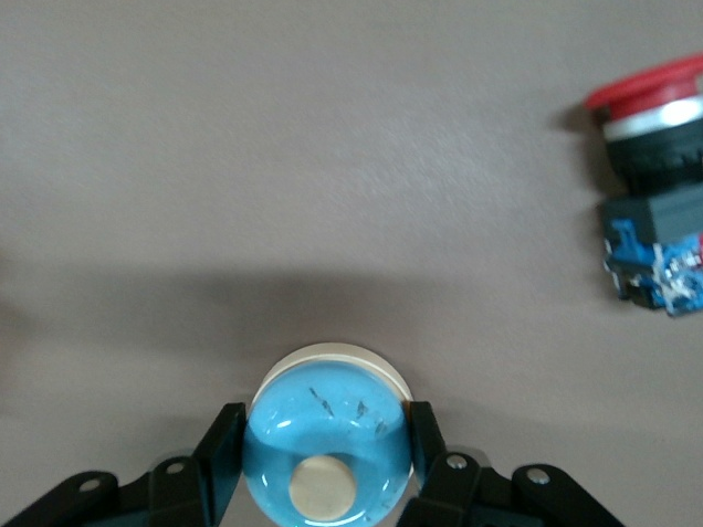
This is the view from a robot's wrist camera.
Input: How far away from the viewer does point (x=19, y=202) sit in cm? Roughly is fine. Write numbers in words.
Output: sixteen centimetres
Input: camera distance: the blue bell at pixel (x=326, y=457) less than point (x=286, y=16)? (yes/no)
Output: yes
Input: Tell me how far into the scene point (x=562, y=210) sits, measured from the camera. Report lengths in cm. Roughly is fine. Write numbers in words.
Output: sixteen centimetres
